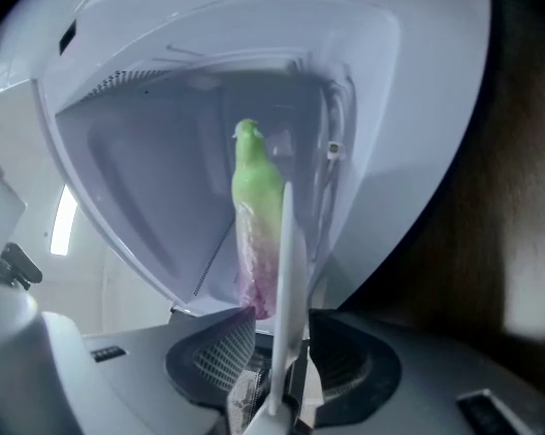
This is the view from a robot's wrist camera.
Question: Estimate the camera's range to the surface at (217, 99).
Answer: In camera coordinates, the surface at (217, 99) has a depth of 0.224 m.

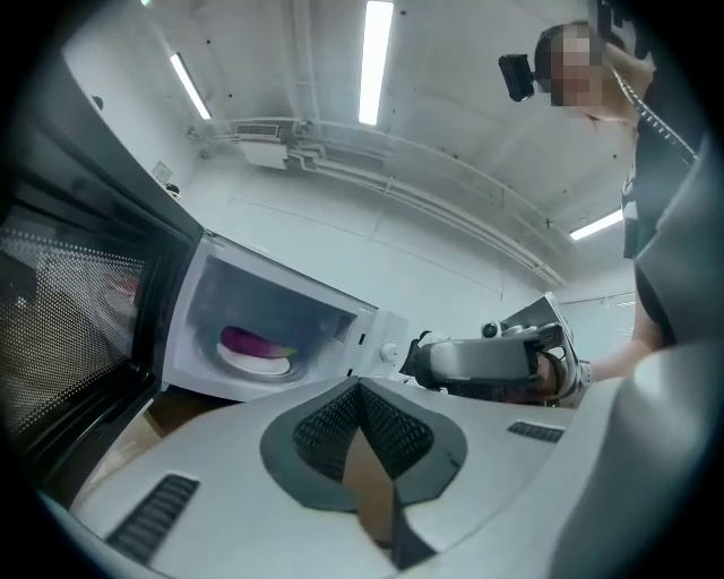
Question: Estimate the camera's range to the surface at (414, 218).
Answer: In camera coordinates, the surface at (414, 218) has a depth of 2.548 m.

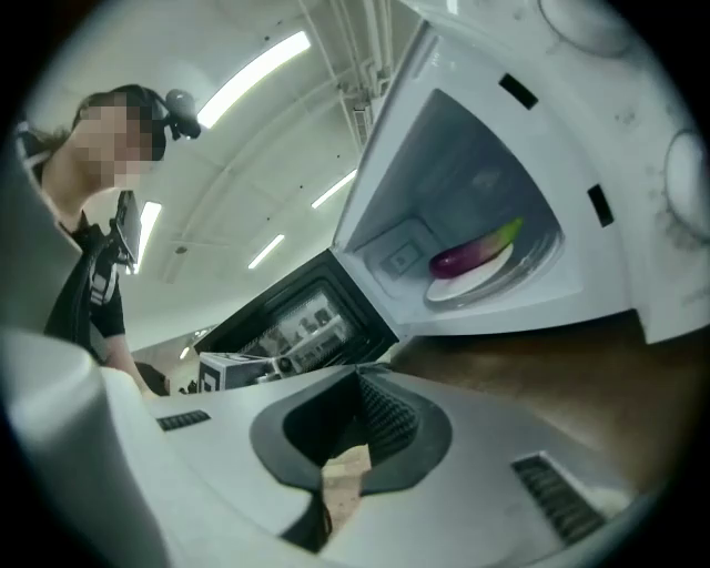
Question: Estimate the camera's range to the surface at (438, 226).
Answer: In camera coordinates, the surface at (438, 226) has a depth of 0.400 m.

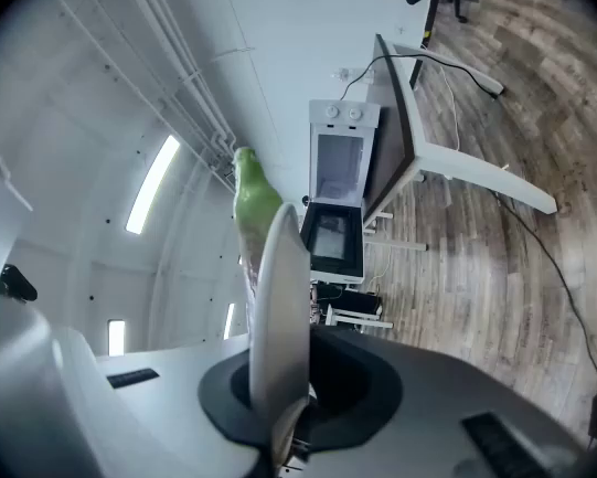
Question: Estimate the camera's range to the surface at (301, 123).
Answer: In camera coordinates, the surface at (301, 123) has a depth of 2.476 m.

